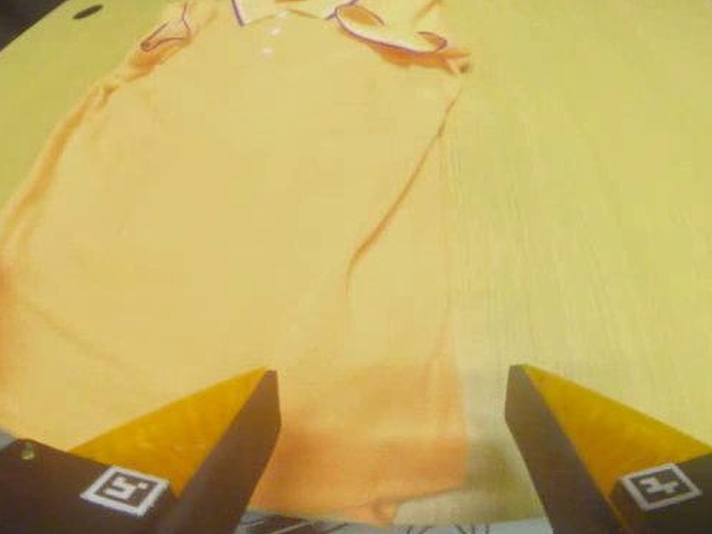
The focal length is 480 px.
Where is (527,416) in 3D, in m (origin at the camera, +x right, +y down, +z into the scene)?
(0.052, 0.056, 0.133)

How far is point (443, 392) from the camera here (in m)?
0.192

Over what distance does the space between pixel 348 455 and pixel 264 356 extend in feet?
0.207

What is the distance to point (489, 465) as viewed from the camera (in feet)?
0.563

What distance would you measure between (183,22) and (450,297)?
1.342ft

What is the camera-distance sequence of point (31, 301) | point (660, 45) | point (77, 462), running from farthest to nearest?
point (660, 45), point (31, 301), point (77, 462)

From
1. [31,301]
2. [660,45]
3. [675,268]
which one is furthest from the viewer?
[660,45]

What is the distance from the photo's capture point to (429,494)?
168 mm

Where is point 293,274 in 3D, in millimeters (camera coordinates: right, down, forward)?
(-32, 5, 233)

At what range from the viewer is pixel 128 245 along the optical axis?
250mm

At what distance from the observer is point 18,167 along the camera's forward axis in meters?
0.310

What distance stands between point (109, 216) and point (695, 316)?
0.343 m

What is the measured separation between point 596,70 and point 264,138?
278mm

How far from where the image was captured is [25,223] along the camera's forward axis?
0.263 metres

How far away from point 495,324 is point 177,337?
15.2 centimetres

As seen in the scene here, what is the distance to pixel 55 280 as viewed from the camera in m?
0.238

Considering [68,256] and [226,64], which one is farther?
[226,64]

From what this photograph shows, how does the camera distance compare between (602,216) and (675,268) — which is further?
(602,216)

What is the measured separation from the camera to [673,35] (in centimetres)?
34.1

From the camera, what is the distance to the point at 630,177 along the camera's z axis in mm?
246

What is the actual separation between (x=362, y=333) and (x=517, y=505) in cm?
11.3

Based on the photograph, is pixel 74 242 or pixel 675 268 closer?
pixel 675 268

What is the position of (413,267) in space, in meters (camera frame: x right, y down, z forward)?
(0.028, 0.000, 0.230)
